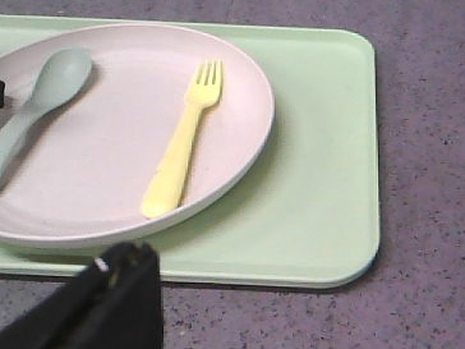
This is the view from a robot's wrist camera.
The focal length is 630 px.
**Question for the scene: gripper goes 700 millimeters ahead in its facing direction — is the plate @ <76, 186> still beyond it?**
no

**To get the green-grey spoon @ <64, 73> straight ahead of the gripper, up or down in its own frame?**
You'd move down.

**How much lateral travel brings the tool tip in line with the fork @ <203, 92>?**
Roughly 97 millimeters left for the fork @ <203, 92>.

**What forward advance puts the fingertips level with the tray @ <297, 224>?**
About 238 millimeters.

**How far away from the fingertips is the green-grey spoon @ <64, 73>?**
Roughly 441 millimeters.

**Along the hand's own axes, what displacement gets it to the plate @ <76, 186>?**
Move 165 millimeters left, 118 millimeters down and 266 millimeters forward.

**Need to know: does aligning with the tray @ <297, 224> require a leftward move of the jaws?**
yes

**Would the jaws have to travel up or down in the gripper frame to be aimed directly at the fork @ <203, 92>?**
In the gripper's own frame, pointing straight at the fork @ <203, 92> requires the gripper to move down.

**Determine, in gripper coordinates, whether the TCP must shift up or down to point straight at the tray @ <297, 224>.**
To aim directly at the tray @ <297, 224>, the end effector must shift, in its own frame, down.

